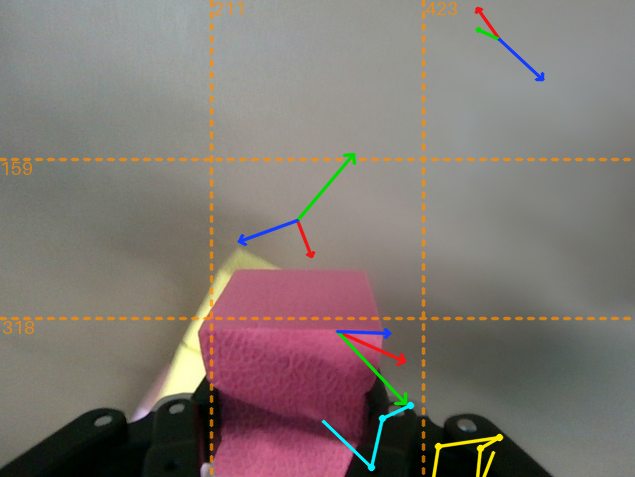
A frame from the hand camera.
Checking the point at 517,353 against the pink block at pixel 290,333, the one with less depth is the pink block at pixel 290,333.
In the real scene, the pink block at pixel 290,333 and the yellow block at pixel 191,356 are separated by 176 millimeters, point to point.
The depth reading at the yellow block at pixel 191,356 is 269 millimeters.
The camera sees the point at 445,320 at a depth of 324 millimeters.
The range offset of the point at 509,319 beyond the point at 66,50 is 46 millimeters.
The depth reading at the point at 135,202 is 304 millimeters.
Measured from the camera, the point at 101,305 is 327 millimeters away.
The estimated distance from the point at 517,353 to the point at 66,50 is 428 millimeters.
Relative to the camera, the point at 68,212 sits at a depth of 307 millimeters.
